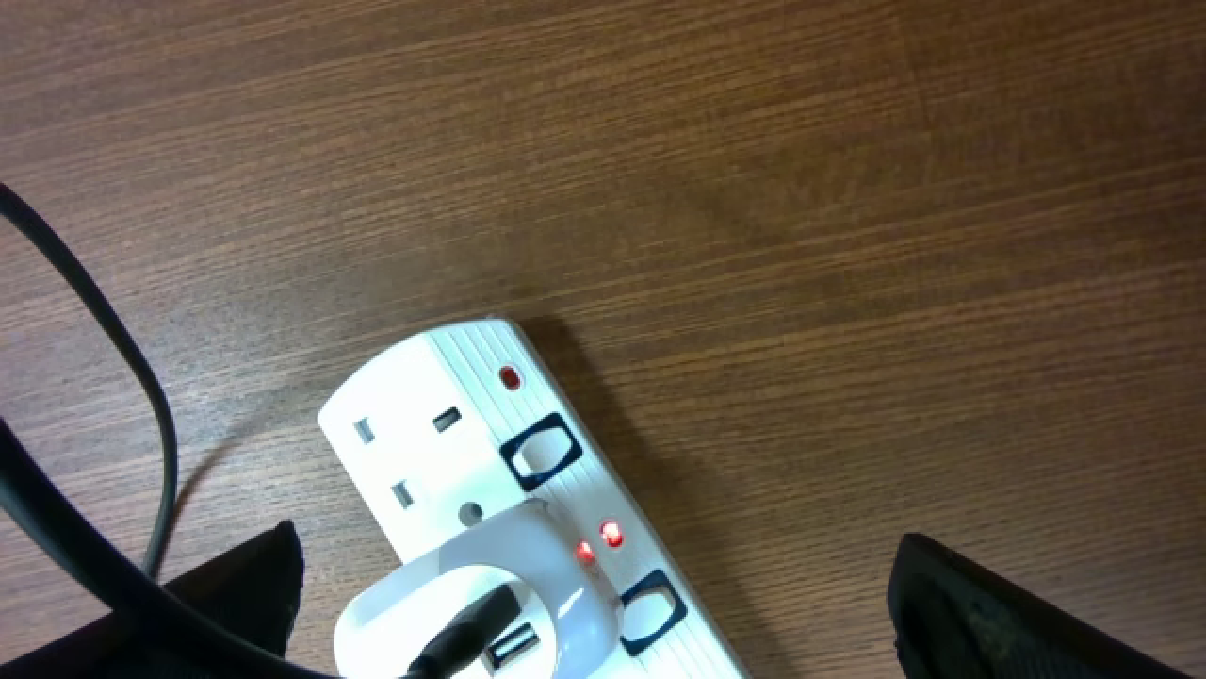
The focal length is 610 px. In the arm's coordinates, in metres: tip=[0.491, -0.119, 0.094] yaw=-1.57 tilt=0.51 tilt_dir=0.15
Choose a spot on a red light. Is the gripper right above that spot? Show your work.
Red light: at (609, 529)
Spot straight below the gripper: (623, 477)
Offset right in the image ≈ -0.004 m
Offset up in the image ≈ -0.013 m
Image right, in the arm's axes = (cos(yaw), sin(yaw)) = (cos(-1.57), sin(-1.57)) = (0.001, -1.000)
Image up, in the arm's axes = (-sin(yaw), cos(yaw)) = (1.000, 0.001)
Move = offset right × image right + offset up × image up = -0.004 × (0.001, -1.000) + (-0.013) × (1.000, 0.001) = (-0.013, 0.004) m
Goal = tip + move = (0.491, -0.119) + (-0.013, 0.004) = (0.478, -0.115) m
Length of the move = √((-0.013)² + 0.004²) = 0.014 m
Lined up (within 0.02 m)? 0.014 < 0.02, so yes
